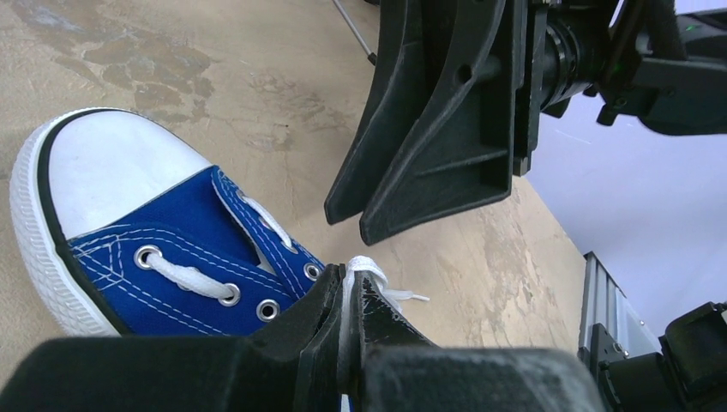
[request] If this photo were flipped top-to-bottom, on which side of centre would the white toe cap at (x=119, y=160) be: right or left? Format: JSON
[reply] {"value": "left"}
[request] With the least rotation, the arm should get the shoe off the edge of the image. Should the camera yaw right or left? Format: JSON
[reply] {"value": "right"}
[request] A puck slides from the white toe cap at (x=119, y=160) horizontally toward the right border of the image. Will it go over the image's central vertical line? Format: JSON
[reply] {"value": "yes"}
